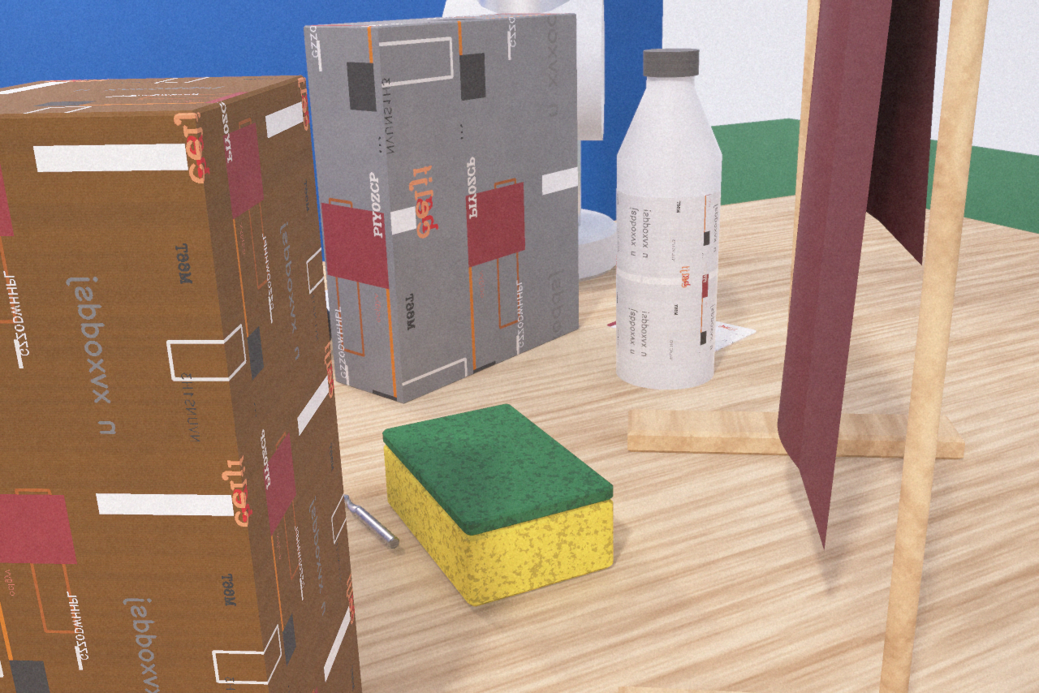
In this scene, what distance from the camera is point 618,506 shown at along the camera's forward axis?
1.525 ft

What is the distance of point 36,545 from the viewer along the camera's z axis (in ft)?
0.743

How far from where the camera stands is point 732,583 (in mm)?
404

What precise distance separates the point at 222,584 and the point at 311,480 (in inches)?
1.86

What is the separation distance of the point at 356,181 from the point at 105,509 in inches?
14.11

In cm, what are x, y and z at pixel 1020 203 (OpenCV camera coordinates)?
(193.4, -55.3, 401.1)

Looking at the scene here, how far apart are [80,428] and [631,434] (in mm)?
332

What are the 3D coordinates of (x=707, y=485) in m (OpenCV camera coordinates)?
(0.087, 0.065, 0.482)

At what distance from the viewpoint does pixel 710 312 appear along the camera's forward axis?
0.591 m

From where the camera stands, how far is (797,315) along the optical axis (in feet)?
1.338

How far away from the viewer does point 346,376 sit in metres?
0.612

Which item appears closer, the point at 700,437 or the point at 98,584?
the point at 98,584

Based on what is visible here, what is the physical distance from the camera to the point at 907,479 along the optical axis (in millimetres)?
278

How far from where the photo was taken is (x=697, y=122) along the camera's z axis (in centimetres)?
55.8

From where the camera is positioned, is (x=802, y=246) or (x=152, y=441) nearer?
(x=152, y=441)

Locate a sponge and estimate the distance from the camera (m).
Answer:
[498, 502], 0.393 m

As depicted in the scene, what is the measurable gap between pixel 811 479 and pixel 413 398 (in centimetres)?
27.1

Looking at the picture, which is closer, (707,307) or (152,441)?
(152,441)
